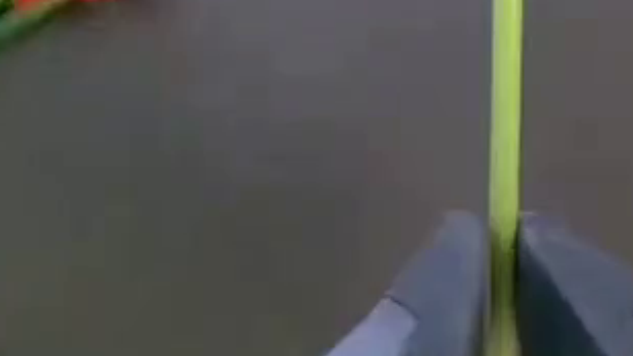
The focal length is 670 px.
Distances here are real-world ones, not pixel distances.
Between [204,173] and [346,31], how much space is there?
0.382 ft

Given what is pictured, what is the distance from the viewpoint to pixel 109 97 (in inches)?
17.07

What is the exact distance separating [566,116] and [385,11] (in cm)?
11.4

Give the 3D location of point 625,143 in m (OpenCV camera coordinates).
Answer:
(0.150, -0.016, 0.301)

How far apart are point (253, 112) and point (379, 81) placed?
77mm

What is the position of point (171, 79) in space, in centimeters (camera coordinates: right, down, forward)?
(-8.3, -5.9, 41.5)

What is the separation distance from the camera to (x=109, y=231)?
0.430 meters

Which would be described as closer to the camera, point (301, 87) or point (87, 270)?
point (301, 87)

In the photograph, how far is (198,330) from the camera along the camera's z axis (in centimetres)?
40.1

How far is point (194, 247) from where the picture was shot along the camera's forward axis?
404 millimetres

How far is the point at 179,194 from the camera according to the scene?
409 mm

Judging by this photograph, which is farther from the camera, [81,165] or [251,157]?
[81,165]

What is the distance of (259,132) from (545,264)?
0.314 meters

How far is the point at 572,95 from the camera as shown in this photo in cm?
31.3

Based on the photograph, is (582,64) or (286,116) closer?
(582,64)

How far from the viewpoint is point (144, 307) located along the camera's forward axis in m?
0.417

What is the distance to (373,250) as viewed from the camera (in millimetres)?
357

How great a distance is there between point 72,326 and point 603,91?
0.337 m

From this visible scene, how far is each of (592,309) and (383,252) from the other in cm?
28.7

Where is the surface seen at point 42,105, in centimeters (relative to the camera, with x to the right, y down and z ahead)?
(-16.9, -4.7, 45.6)

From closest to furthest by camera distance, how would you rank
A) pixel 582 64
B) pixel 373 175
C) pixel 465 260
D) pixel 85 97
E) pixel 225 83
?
pixel 465 260 < pixel 582 64 < pixel 373 175 < pixel 225 83 < pixel 85 97

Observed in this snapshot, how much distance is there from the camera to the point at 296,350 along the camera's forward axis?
0.374m

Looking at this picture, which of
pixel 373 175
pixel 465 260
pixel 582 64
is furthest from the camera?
pixel 373 175
